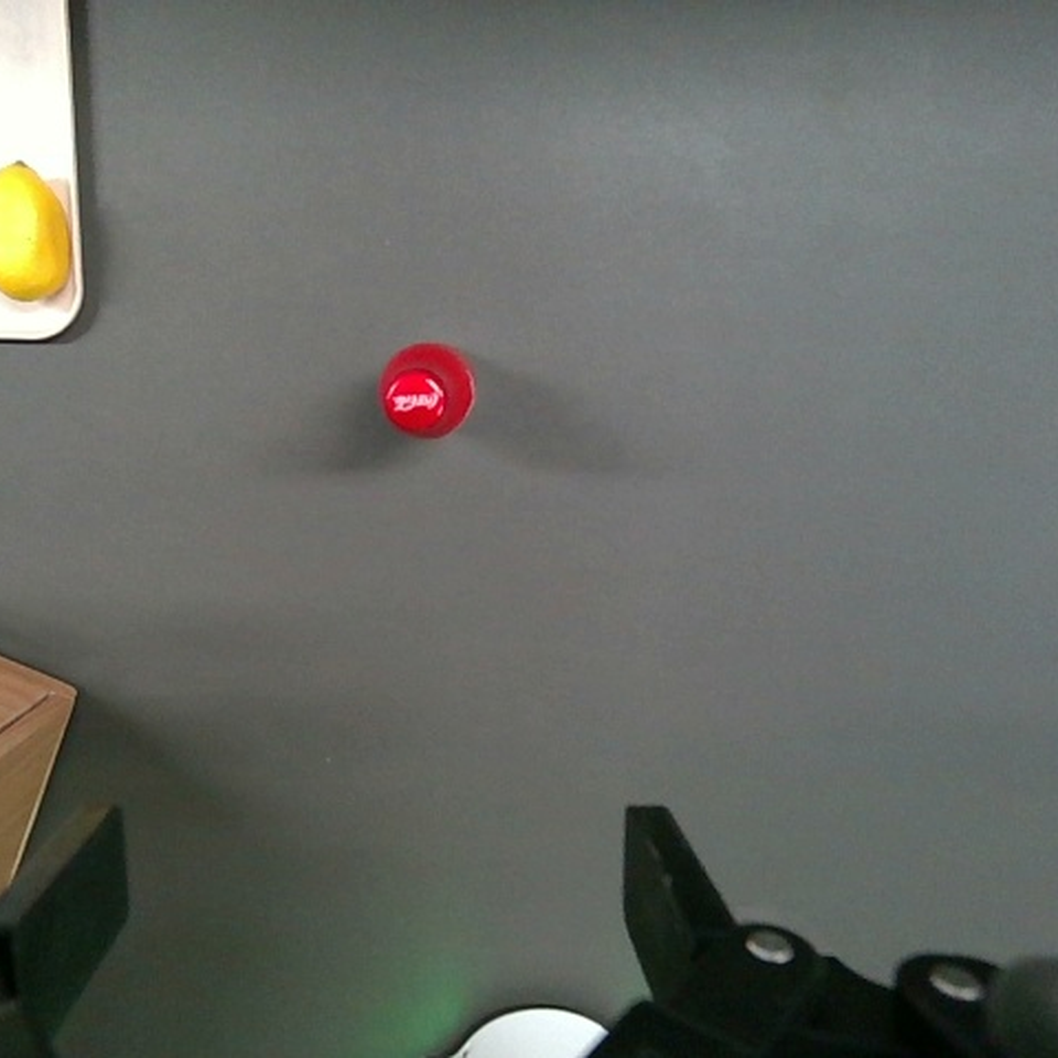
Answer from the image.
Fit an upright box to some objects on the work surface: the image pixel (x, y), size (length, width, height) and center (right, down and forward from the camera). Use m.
1. red bottle: [426, 391], [0.045, 0.041, 0.189], [-0.054, -0.083, 0.477] m

